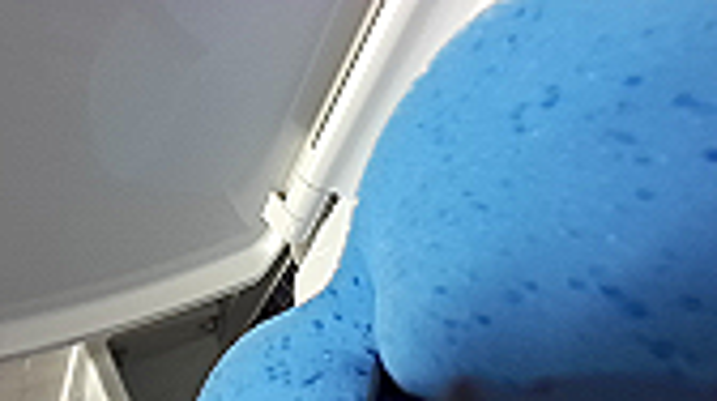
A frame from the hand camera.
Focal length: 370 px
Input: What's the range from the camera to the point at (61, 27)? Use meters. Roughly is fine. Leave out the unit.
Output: 0.18
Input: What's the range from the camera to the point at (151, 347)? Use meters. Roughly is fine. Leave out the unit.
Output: 0.78
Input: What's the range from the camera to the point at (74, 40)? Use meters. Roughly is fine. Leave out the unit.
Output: 0.18
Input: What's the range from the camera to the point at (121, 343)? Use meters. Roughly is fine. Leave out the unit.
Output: 0.71
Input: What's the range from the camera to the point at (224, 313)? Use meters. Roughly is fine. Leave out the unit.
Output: 0.89
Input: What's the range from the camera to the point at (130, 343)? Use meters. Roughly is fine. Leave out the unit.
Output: 0.73
